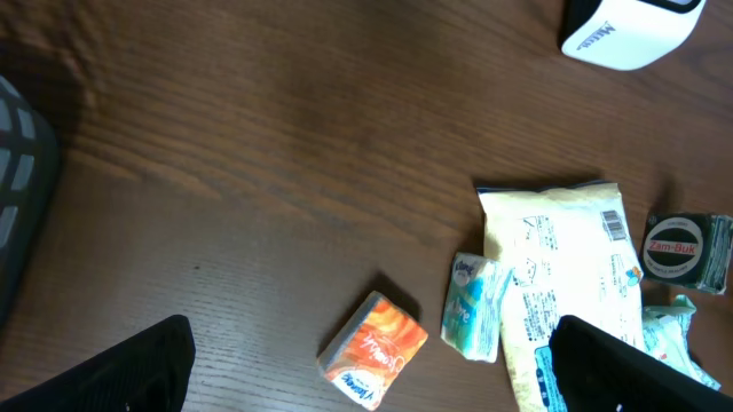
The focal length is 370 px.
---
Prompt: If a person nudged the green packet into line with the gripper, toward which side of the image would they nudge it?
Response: left

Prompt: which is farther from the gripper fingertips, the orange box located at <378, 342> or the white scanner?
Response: white scanner

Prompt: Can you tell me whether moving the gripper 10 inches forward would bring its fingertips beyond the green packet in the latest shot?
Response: yes

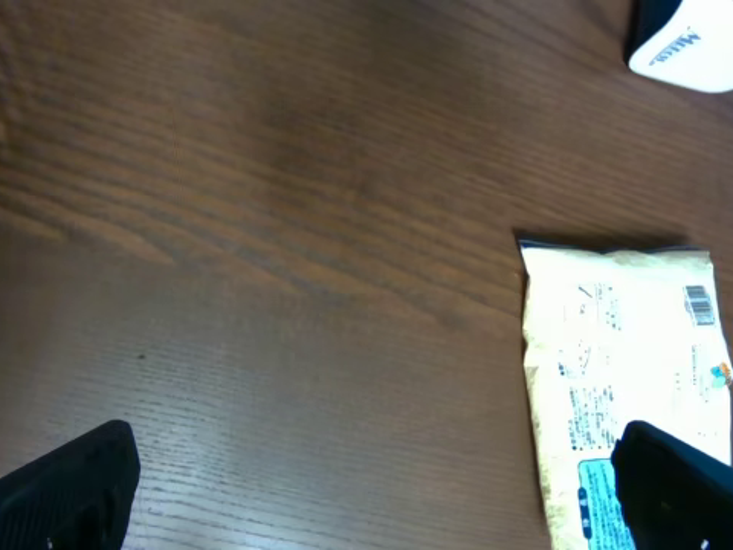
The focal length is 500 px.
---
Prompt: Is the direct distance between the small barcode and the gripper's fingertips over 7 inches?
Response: yes

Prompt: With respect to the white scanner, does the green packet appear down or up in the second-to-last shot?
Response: down

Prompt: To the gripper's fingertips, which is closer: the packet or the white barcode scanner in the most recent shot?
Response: packet

